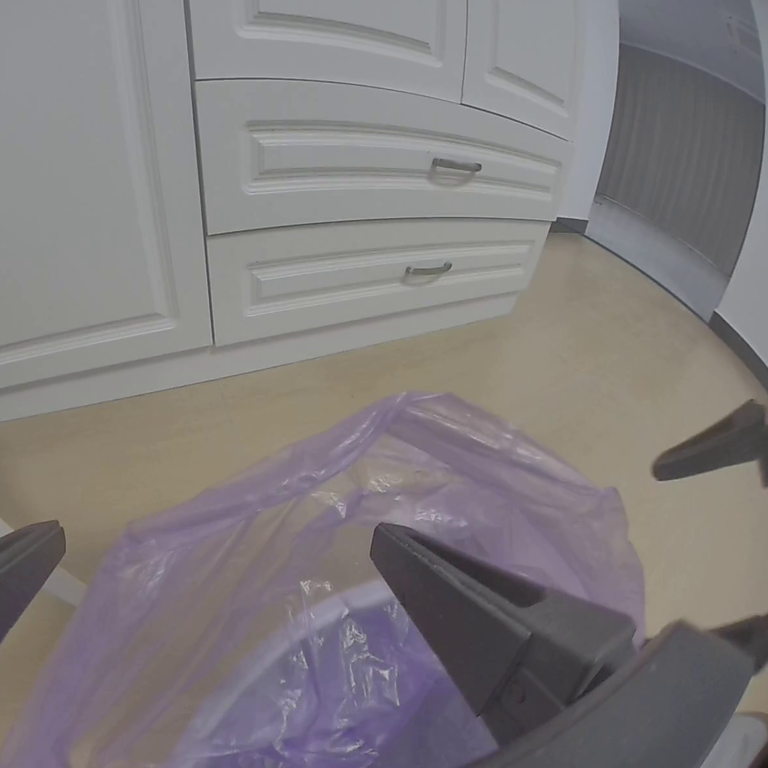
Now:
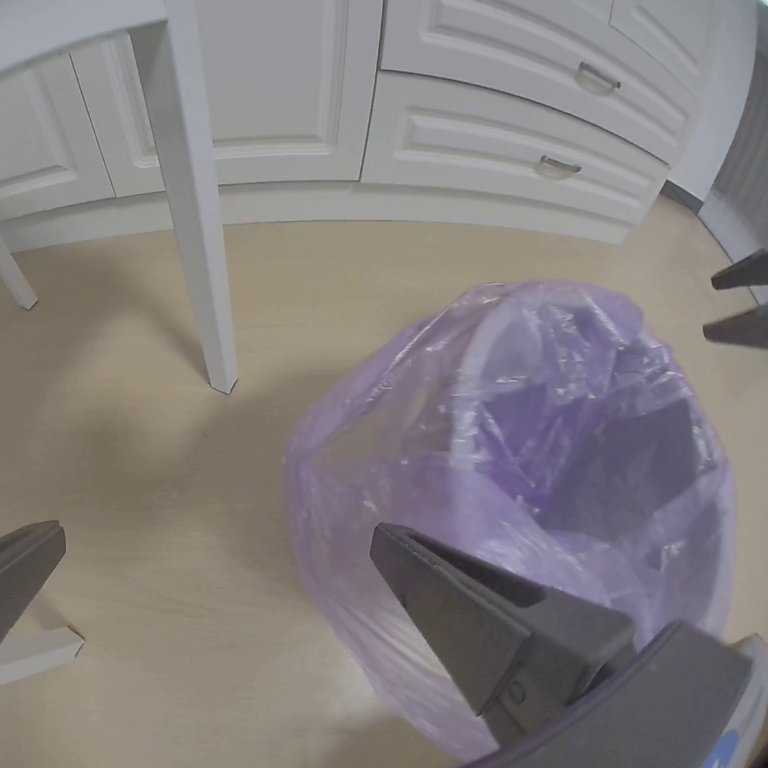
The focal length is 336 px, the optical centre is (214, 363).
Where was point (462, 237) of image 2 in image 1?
[336, 370]
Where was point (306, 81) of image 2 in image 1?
[132, 263]
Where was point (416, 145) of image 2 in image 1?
[265, 298]
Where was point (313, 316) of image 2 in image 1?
[175, 509]
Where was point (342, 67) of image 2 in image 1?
[166, 241]
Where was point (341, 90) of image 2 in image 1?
[171, 265]
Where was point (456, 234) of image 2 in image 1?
[330, 368]
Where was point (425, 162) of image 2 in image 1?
[279, 312]
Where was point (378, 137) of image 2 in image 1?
[221, 301]
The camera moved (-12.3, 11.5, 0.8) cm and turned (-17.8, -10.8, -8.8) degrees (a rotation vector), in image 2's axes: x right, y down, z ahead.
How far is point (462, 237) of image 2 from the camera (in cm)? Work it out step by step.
Match in image 1: (336, 370)
Lens distortion: too large to triangulate
Estimated depth: about 51.5 cm
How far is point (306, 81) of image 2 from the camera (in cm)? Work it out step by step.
Match in image 1: (132, 263)
Lens distortion: too large to triangulate
Estimated depth: about 35.6 cm
